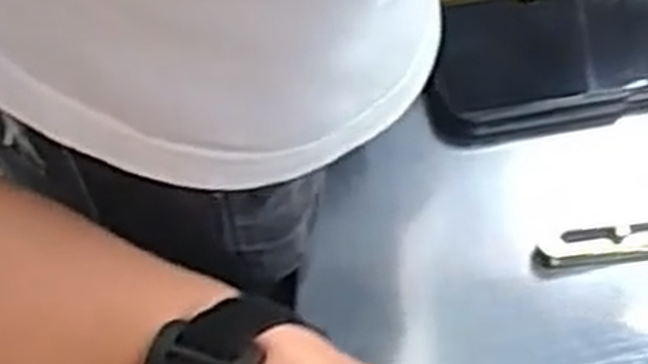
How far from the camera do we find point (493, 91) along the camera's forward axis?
1.769 feet

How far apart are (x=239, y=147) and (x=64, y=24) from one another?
6.6cm

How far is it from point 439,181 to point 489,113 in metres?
0.136

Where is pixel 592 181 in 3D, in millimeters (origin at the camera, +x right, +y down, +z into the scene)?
(161, 0, 662)

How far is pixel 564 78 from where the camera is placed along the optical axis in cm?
53.7

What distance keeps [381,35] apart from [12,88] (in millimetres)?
126

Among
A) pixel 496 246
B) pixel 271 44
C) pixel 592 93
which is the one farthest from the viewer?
pixel 496 246

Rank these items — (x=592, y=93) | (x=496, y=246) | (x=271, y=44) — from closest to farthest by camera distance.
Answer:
(x=271, y=44), (x=592, y=93), (x=496, y=246)

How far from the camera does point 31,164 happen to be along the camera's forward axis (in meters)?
0.429

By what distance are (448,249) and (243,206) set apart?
0.277 m

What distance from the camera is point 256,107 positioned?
34.3 centimetres

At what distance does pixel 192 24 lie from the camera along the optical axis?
1.042 ft

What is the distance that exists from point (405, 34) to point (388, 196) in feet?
1.059

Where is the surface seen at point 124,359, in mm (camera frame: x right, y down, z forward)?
(-60, 53, 332)

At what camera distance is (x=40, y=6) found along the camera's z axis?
34.1cm

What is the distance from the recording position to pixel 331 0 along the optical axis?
301 mm

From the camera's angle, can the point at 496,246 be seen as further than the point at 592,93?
Yes

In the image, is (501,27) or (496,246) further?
(496,246)

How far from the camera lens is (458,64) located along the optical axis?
0.553 m

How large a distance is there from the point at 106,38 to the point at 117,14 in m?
0.012

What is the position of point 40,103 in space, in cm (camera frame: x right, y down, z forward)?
(-9.3, -2.6, 36.3)

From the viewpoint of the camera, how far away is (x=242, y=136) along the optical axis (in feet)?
1.157
